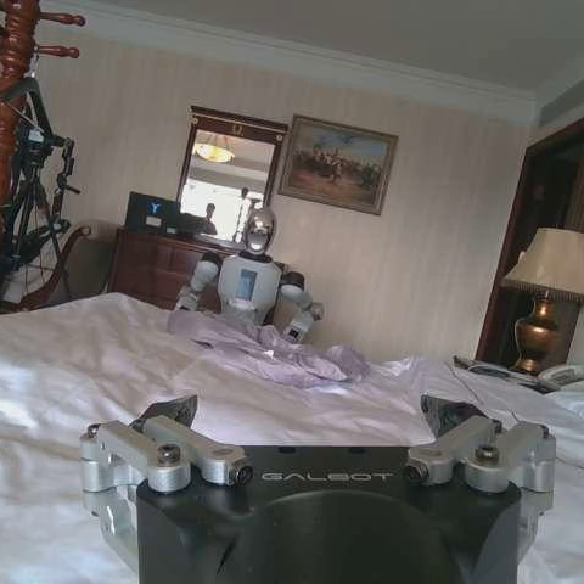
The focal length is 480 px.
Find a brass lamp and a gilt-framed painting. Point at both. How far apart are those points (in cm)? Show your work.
Brass lamp: pixel (551, 270), depth ≈ 222.3 cm
Gilt-framed painting: pixel (337, 164), depth ≈ 361.8 cm
Gap across the image ≈ 122.8 cm
Depth gap = 361.8 − 222.3 = 139.5 cm
Total distance = √(gap across the image² + depth gap²) = √(122.8² + 139.5²) = 185.8 cm
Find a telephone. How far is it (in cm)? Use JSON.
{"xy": [562, 377], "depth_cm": 203.3}
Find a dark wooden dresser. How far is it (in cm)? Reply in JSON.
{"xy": [151, 264], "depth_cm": 323.3}
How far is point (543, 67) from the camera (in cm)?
312.8
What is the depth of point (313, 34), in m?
3.34
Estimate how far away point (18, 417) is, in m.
0.63
